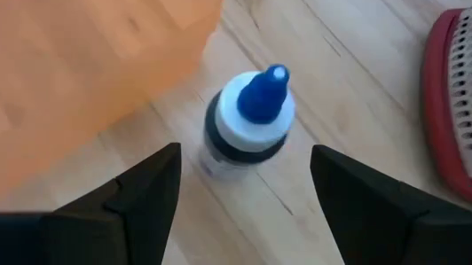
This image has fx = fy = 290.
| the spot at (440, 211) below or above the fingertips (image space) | below |
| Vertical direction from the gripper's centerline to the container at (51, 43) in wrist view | up |
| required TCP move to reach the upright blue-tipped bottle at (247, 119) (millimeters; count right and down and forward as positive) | (-1, -17, -4) |
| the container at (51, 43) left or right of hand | left |
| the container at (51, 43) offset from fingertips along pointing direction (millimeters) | 108 |
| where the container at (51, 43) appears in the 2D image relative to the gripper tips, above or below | above |
